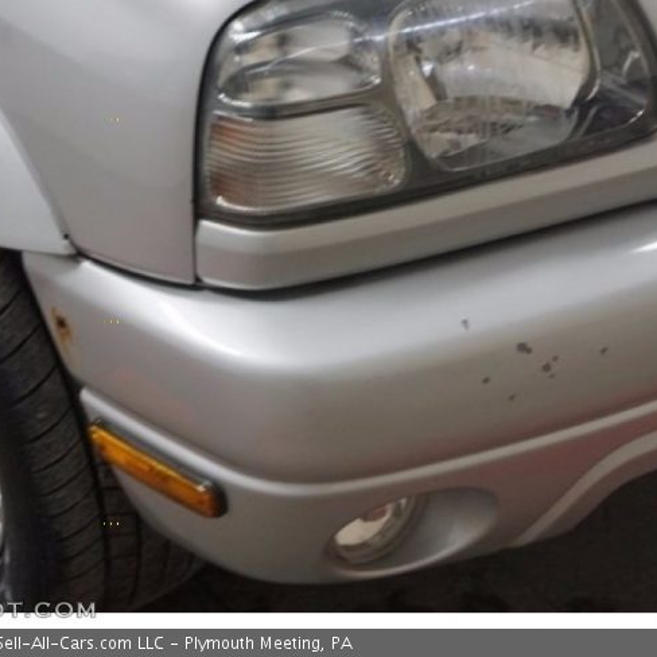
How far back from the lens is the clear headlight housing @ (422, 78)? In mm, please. 1627
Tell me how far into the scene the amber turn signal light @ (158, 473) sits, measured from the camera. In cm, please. 170.4
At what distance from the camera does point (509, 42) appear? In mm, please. 1644
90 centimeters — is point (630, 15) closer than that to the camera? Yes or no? No.
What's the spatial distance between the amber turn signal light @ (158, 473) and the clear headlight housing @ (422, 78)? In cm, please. 40.5
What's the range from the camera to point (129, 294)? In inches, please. 65.2
